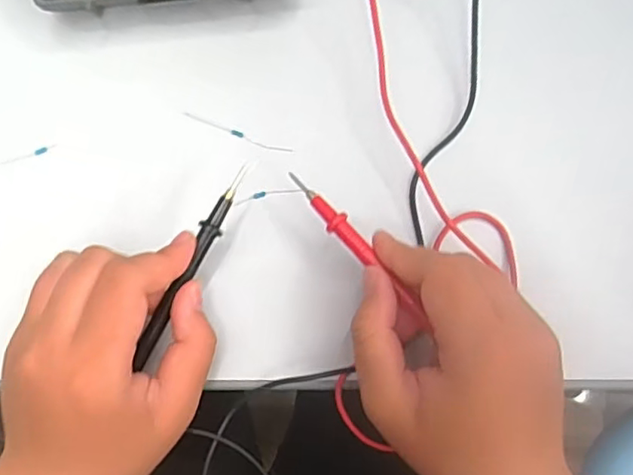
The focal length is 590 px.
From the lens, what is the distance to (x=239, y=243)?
0.296m

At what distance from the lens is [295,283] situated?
0.968 ft

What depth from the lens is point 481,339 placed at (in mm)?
223

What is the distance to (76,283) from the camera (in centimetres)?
22.4

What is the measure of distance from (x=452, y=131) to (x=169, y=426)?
0.652ft

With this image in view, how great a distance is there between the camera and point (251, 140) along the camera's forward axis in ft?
1.002

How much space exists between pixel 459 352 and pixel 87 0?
8.97 inches

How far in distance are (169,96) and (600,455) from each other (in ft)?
1.747

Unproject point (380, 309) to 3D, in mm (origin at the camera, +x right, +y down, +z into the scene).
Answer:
(27, 32, 250)

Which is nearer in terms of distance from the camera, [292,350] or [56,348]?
[56,348]

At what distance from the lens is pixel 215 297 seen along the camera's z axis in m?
0.289

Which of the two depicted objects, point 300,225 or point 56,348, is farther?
point 300,225

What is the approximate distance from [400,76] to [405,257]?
0.113 meters

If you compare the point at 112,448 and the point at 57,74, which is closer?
the point at 112,448

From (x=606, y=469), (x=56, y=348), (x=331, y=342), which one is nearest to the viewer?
(x=56, y=348)

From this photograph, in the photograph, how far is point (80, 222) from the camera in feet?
0.957

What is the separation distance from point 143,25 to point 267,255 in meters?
0.132

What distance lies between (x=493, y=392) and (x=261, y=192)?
0.482 ft

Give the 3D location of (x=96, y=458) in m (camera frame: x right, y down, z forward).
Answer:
(-0.090, 0.090, 0.223)

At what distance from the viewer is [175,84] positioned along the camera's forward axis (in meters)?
0.308

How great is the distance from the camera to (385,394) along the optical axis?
9.42 inches

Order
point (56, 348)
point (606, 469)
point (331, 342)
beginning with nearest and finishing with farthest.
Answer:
point (56, 348) → point (331, 342) → point (606, 469)

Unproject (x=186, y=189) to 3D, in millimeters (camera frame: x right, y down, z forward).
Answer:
(-66, -22, 297)
